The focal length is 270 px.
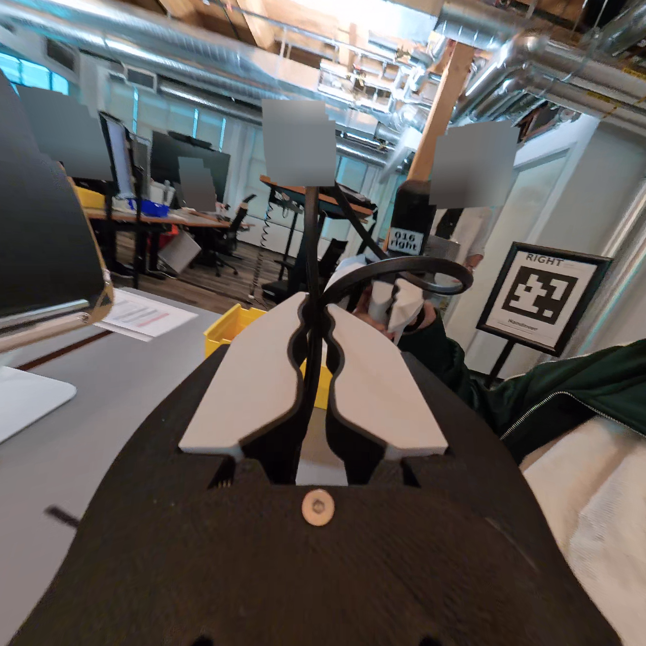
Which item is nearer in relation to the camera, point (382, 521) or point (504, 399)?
point (382, 521)

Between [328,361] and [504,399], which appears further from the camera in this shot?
[504,399]

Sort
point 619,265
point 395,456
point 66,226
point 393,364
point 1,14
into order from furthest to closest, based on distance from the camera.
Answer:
point 1,14 → point 619,265 → point 66,226 → point 393,364 → point 395,456

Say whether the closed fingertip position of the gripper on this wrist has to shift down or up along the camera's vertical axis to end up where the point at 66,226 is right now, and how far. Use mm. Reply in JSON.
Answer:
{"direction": "up", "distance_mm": 116}

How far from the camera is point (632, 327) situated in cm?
212.2

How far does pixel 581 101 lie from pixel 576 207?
0.826 m

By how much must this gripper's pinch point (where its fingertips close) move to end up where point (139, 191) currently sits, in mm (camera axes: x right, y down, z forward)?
(-982, -697, 1311)

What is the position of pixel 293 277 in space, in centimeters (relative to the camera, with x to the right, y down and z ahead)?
(-21.8, -33.9, 202.9)

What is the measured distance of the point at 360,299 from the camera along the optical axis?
1.051ft

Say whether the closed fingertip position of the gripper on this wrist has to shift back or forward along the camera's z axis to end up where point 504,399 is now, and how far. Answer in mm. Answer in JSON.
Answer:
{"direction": "forward", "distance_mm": 284}

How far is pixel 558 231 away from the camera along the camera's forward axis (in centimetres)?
253.0

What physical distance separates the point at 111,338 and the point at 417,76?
3307 mm

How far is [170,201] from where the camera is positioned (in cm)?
418.6

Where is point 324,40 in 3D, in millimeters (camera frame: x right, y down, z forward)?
(21, -3264, 3128)

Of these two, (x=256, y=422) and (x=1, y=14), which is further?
(x=1, y=14)

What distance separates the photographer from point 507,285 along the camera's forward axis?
91.6cm

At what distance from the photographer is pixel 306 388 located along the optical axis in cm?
13.6

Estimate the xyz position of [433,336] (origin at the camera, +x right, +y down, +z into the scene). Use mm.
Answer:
(154, 19, 377)

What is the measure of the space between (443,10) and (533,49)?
0.703m

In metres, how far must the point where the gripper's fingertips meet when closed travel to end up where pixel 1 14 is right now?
8.396

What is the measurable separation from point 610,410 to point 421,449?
386 millimetres

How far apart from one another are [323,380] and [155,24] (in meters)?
5.857

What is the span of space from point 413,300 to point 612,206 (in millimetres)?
3461

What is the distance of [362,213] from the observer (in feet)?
5.719

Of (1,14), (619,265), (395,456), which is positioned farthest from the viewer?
(1,14)

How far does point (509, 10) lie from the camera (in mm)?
2100

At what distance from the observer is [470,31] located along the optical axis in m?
1.998
